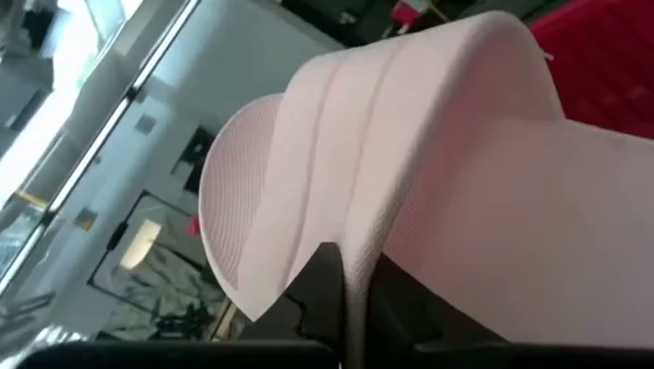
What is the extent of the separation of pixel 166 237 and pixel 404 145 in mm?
4429

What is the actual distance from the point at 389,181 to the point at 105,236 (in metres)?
4.544

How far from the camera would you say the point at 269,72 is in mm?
4872

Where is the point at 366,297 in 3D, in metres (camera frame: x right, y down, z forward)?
(0.008, 0.022, 0.080)

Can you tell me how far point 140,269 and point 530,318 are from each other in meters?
4.449

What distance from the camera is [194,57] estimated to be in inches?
176.70

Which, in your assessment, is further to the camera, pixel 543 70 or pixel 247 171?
pixel 247 171

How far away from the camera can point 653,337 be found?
0.131m

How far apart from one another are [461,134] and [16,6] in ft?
10.916

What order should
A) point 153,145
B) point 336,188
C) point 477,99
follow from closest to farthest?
point 336,188, point 477,99, point 153,145

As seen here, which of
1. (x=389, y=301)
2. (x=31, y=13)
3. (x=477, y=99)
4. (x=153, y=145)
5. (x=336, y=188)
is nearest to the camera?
(x=389, y=301)

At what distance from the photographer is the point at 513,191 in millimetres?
146

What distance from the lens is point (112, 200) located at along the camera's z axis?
13.270ft

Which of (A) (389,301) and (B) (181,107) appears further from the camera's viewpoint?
(B) (181,107)

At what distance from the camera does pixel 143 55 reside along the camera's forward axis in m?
3.988

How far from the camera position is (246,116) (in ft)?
0.593

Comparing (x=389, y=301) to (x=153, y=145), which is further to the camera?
(x=153, y=145)

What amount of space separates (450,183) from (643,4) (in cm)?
40.2

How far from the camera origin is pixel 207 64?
14.914 ft

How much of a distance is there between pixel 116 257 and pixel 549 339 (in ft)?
14.619

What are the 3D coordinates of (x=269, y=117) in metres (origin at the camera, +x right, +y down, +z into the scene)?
(-0.025, -0.029, 0.174)

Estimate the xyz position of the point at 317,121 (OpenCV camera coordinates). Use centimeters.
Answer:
(-0.3, -2.0, 13.0)

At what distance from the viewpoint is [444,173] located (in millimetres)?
144
